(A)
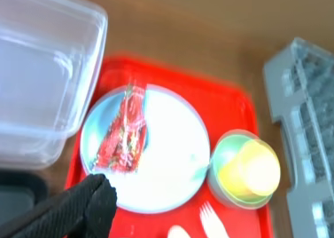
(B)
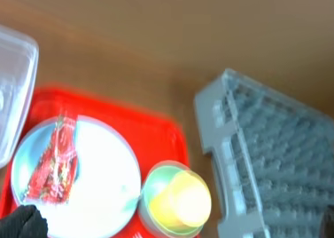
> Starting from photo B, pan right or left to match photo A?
left
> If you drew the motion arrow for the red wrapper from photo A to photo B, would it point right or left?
left
